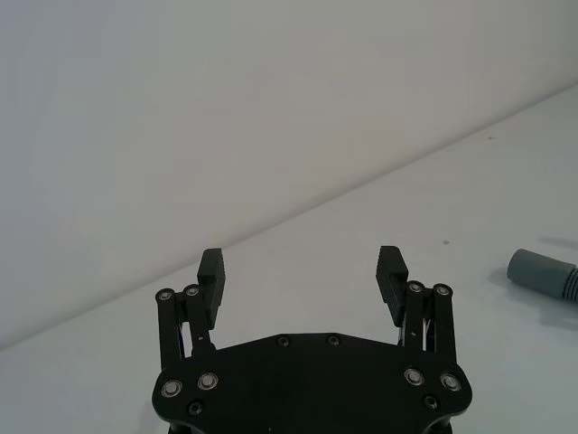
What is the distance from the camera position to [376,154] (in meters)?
0.46

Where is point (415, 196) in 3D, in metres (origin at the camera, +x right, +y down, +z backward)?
(0.145, -0.025, -0.404)

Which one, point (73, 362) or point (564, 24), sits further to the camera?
point (564, 24)

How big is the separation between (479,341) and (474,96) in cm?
39.7

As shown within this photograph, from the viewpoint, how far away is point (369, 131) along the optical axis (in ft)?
1.45

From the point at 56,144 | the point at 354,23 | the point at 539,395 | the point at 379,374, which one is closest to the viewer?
the point at 379,374

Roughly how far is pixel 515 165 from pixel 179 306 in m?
0.41

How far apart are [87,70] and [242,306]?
23.4 centimetres

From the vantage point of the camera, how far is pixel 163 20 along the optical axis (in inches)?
11.39

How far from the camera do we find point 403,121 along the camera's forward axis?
0.46 meters

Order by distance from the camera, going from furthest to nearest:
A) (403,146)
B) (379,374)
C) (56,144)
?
1. (403,146)
2. (56,144)
3. (379,374)

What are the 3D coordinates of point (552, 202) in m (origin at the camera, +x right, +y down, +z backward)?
(0.244, -0.015, -0.326)

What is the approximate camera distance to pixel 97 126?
0.988ft

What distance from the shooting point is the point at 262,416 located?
0.294ft

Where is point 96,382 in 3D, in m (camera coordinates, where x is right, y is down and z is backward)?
(-0.154, 0.132, -0.282)

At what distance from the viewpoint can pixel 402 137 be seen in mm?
471

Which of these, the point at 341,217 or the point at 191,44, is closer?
the point at 191,44

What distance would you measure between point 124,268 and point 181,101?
0.18 meters

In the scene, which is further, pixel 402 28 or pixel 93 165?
pixel 402 28

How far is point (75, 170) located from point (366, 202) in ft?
0.98

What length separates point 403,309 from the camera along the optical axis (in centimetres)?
14.0

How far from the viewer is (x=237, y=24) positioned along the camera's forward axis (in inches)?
12.47

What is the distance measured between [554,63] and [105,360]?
2.371 ft
